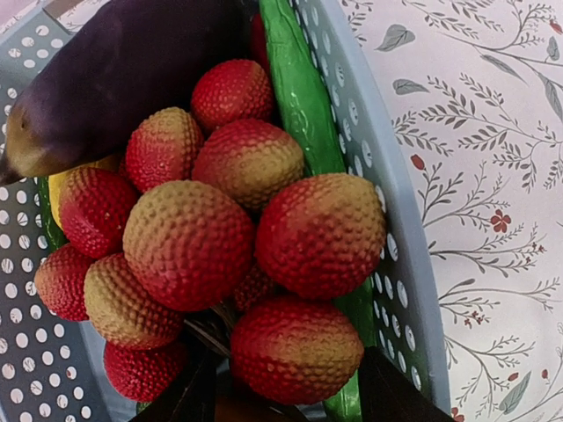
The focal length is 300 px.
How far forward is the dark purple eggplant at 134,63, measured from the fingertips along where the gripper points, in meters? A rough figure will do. 0.05 meters more.
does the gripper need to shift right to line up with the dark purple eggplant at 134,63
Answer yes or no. No.
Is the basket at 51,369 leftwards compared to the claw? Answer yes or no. Yes.
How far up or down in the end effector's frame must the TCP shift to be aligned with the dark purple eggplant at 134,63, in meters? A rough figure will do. Shift 0.10 meters up.
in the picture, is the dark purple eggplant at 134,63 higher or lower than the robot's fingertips The dark purple eggplant at 134,63 is higher in the picture.
